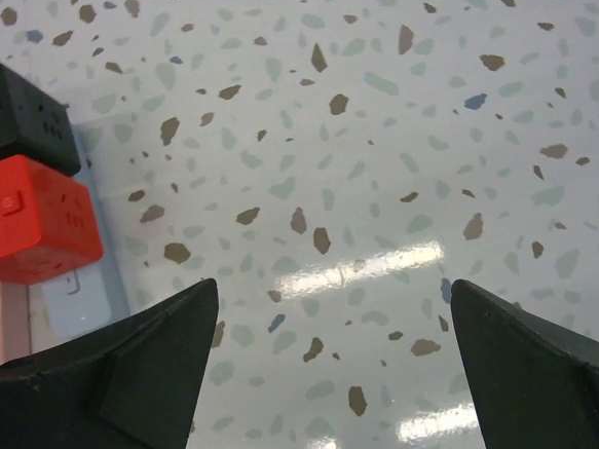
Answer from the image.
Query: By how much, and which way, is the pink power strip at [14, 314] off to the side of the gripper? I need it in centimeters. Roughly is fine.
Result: 24 left
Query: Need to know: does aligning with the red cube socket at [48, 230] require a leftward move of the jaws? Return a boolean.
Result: true
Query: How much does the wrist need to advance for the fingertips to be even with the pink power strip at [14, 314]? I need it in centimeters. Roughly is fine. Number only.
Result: 7
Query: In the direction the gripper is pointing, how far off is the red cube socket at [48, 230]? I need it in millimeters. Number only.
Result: 74
